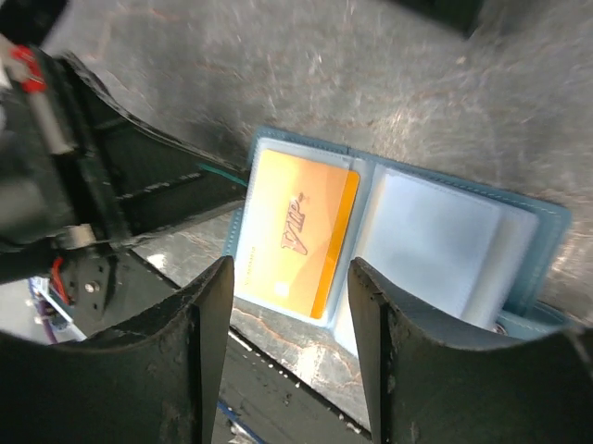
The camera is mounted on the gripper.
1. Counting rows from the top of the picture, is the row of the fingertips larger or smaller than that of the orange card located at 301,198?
larger
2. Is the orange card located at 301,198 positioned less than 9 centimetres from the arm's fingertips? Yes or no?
yes
